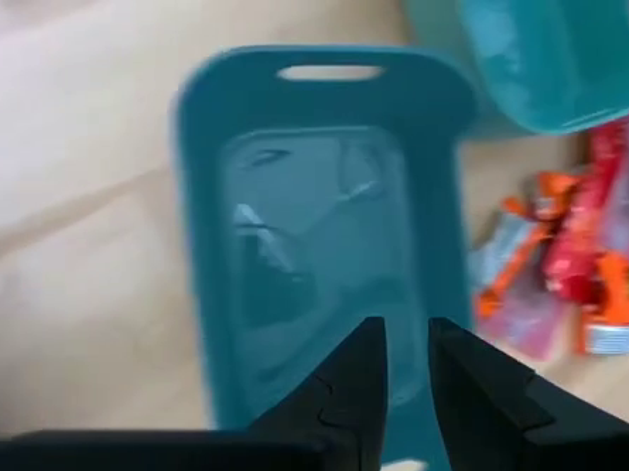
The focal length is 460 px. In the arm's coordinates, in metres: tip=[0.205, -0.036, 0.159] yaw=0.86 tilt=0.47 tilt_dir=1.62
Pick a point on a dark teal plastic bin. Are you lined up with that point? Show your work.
Dark teal plastic bin: at (320, 157)
Spot straight below the gripper: (281, 283)
Error right in the image ≈ 0.023 m
Error up in the image ≈ 0.074 m
Image right, in the arm's axes = (cos(yaw), sin(yaw)) = (cos(0.86), sin(0.86)) = (0.652, 0.758)
Image up, in the arm's axes = (-sin(yaw), cos(yaw)) = (-0.758, 0.652)
Move = error right × image right + error up × image up = 0.023 × (0.652, 0.758) + 0.074 × (-0.758, 0.652) = (-0.041, 0.066) m
Target = tip + move = (0.205, -0.036) + (-0.041, 0.066) = (0.164, 0.030) m
Length of the move = √((-0.041)² + 0.066²) = 0.078 m
Lined up (within 0.02 m)? 0.078 ≥ 0.02, so no
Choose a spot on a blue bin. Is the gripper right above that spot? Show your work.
Blue bin: at (564, 70)
Spot straight below the gripper: (281, 283)
Error right in the image ≈ 0.202 m
Error up in the image ≈ 0.147 m
Image right, in the arm's axes = (cos(yaw), sin(yaw)) = (cos(0.86), sin(0.86)) = (0.652, 0.758)
Image up, in the arm's axes = (-sin(yaw), cos(yaw)) = (-0.758, 0.652)
Move = error right × image right + error up × image up = 0.202 × (0.652, 0.758) + 0.147 × (-0.758, 0.652) = (0.020, 0.249) m
Target = tip + move = (0.205, -0.036) + (0.020, 0.249) = (0.225, 0.213) m
Length of the move = √(0.020² + 0.249²) = 0.250 m
Lined up (within 0.02 m)? 0.250 ≥ 0.02, so no
